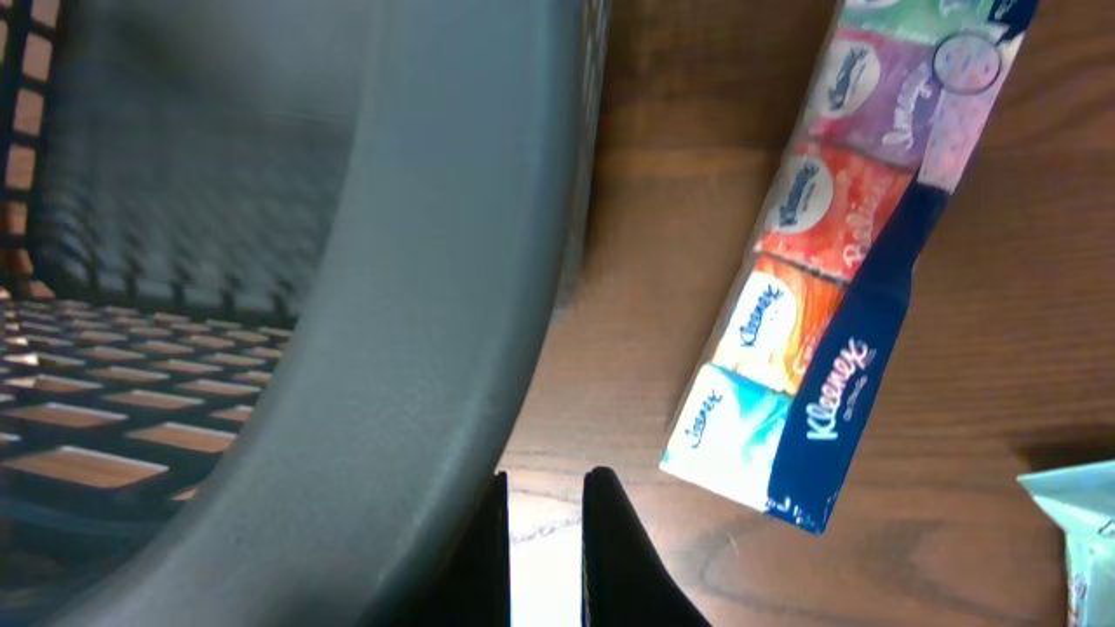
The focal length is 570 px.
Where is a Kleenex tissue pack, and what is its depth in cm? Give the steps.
Pixel: (919, 54)
Edge pixels: (765, 202), (913, 262)
Size in pixels = sqrt((913 - 765)^2 + (262 - 202)^2) = 160 px
Actual size ≈ 6.6 cm
Depth = focal length * actual size / size in pixels = 570 * 6.6 / 160 = 23.5 cm
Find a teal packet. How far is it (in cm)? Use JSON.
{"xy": [1070, 490], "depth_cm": 24.2}
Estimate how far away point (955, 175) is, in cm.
23.5
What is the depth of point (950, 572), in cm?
27.5
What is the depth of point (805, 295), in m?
0.241
